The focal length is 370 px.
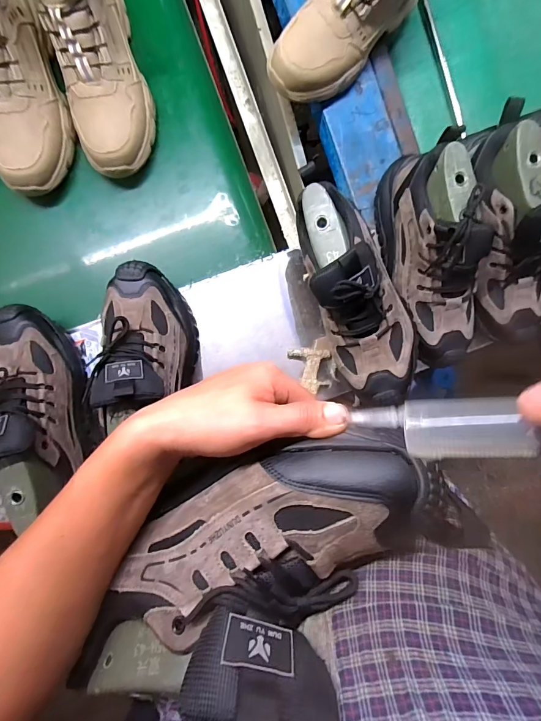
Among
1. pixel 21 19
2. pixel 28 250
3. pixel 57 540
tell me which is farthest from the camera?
pixel 28 250

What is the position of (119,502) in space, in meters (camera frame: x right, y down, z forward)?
(-0.099, 0.094, 0.244)

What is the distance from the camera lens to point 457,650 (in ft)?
0.70

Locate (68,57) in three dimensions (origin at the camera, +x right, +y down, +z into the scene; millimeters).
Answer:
(-251, -378, 461)

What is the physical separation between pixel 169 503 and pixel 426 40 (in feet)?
2.58

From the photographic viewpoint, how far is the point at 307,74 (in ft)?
1.72

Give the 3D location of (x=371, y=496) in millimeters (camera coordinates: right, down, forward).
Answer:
(61, 82, 224)

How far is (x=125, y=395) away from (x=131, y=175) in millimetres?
350

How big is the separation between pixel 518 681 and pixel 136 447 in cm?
24.4

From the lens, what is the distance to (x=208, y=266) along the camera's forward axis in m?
0.57

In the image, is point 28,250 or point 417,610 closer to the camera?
point 417,610

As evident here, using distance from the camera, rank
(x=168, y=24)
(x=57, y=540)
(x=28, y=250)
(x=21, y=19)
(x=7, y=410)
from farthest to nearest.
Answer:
(x=28, y=250), (x=168, y=24), (x=21, y=19), (x=7, y=410), (x=57, y=540)

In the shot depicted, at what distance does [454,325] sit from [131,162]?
1.662 feet

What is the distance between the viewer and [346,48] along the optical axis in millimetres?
515

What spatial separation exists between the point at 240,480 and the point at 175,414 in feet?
0.21

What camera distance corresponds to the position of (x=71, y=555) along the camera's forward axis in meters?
0.23

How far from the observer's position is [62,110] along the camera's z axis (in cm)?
52.4

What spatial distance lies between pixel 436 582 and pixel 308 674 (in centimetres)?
10.2

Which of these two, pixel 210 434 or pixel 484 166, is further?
pixel 484 166

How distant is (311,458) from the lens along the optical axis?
242 mm

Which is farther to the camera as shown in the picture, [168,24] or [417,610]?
[168,24]

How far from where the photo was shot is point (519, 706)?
180 millimetres

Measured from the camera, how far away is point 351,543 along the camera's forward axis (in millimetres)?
240
